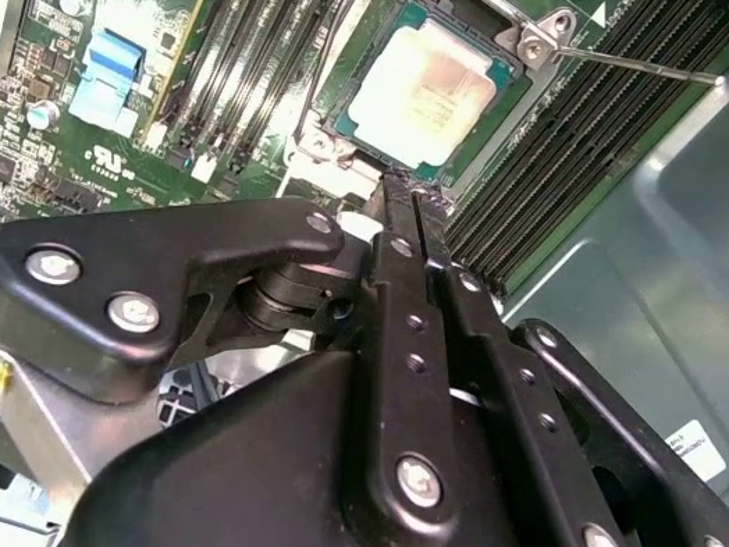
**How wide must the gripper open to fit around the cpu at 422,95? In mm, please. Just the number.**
44

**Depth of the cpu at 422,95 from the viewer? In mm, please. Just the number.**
198

